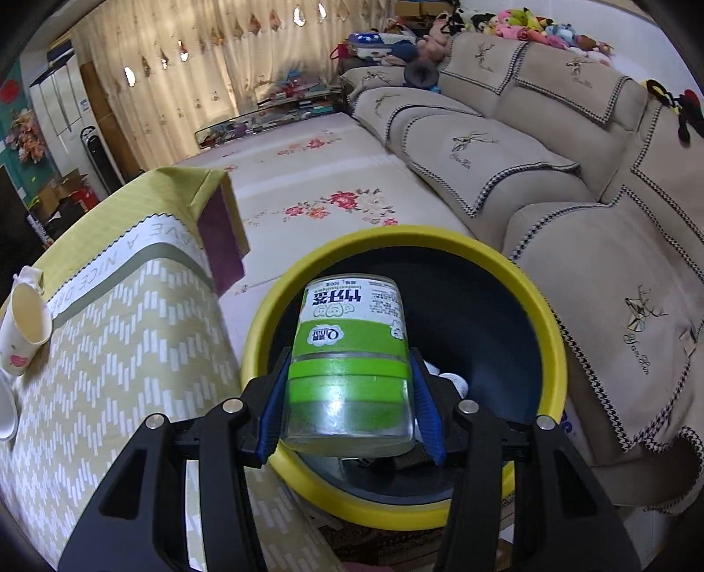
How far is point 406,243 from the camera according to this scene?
23.2 cm

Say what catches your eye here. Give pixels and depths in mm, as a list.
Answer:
- bin [552,352]: 149 mm
- green-labelled jar [348,352]: 93 mm

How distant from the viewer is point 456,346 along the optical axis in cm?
26.7

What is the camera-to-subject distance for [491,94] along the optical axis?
40.55 inches

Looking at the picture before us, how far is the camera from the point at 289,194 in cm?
114.4

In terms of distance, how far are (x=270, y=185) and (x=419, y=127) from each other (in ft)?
2.448

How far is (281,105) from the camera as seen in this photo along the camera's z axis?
1.871m

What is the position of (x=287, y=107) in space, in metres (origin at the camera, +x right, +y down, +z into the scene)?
(-0.525, -1.533, 1.872)

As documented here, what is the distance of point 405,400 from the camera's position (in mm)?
89

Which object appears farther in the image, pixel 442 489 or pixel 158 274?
pixel 158 274

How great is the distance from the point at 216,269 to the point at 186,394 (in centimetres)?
38.6

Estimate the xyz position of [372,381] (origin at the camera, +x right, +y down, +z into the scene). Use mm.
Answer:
(8, 32, 88)

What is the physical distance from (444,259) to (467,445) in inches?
7.51

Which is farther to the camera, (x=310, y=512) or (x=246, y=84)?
(x=246, y=84)

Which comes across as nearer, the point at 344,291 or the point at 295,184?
the point at 344,291

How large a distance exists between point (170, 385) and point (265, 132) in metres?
2.184

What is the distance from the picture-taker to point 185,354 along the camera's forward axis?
13.9cm

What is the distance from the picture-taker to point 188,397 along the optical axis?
119 mm
